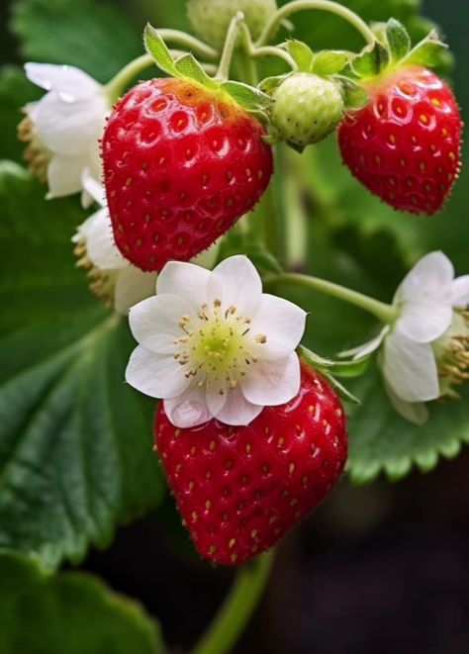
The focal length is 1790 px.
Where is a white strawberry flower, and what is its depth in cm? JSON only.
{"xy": [215, 344], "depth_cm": 26.9}
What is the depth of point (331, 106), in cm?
26.1
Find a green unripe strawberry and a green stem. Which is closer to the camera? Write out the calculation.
Green unripe strawberry: at (306, 108), depth ≈ 25.8 cm
Green stem: at (336, 293), depth ≈ 29.3 cm
Compare the depths: 25.8 < 29.3
Closer: green unripe strawberry
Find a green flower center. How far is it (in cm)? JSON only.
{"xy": [217, 345], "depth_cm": 26.9}
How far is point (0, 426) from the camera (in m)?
0.352
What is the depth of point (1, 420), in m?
0.353
